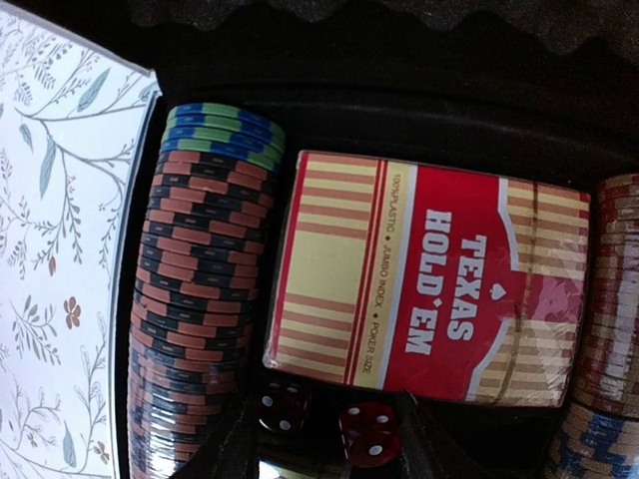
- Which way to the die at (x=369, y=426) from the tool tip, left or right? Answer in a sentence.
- Compared with the jaws, the die at (x=369, y=426) is off to the right.
